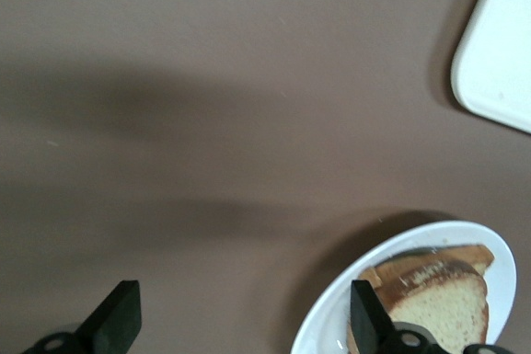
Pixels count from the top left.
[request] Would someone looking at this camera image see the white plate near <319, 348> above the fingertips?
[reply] No
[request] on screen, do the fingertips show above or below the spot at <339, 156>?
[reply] Below
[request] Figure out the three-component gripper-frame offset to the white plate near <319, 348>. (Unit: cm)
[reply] Right 5.3 centimeters, then down 11.6 centimeters, then forward 12.8 centimeters
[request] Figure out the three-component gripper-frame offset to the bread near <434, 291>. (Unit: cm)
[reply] Right 12.8 centimeters, then down 4.4 centimeters, then forward 8.4 centimeters
